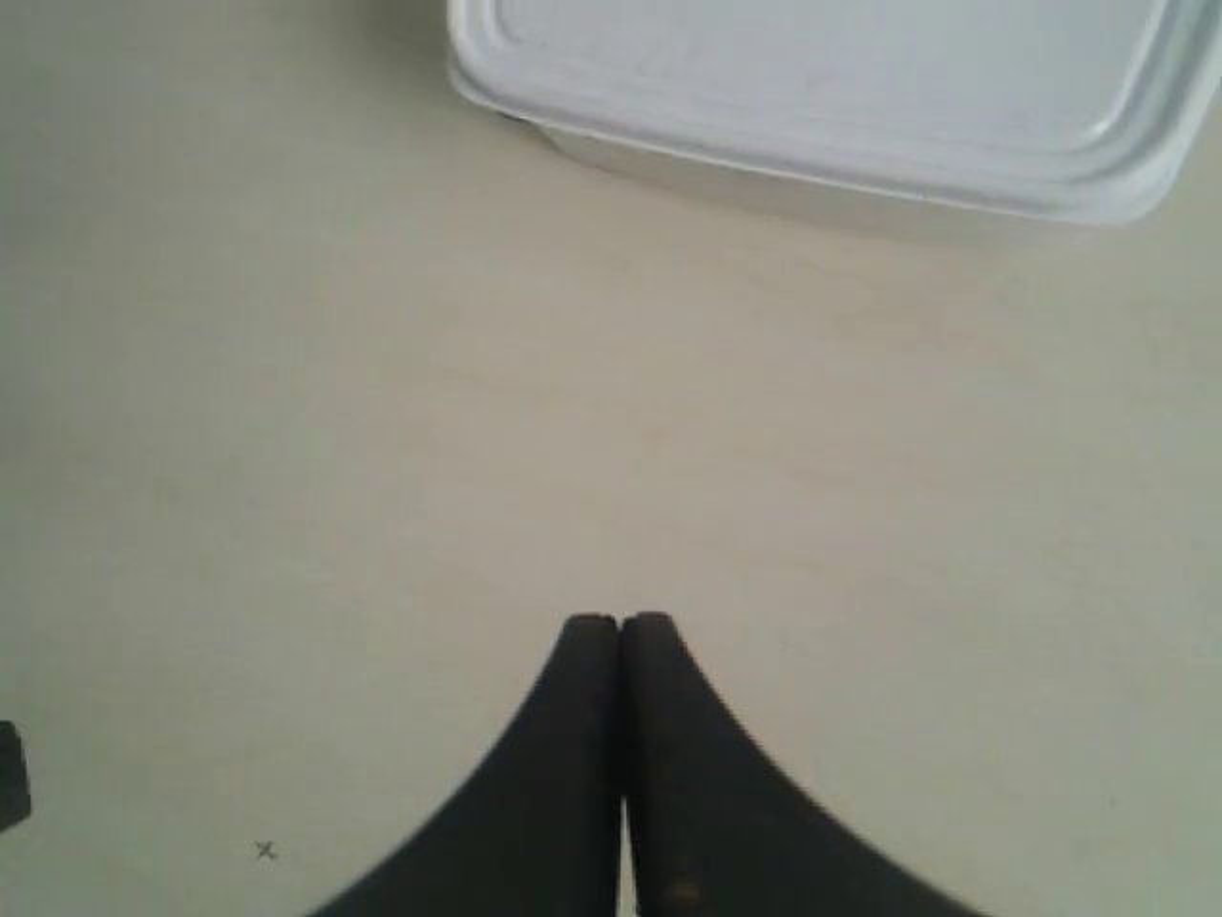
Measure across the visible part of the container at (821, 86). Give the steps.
Physical size ≈ 16.6 cm
Edges: (516, 120), (1205, 120)
Size in pixels = 1205 - 516 = 689 px
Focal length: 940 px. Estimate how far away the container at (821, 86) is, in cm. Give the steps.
Distance = focal length × physical size / size in pixels = 940 × 16.6 / 689 = 22.6 cm
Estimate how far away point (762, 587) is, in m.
0.293
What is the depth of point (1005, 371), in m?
0.275
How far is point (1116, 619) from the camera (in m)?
0.262
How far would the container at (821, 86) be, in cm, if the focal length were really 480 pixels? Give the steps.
Distance = focal length × physical size / size in pixels = 480 × 16.6 / 689 = 11.6 cm
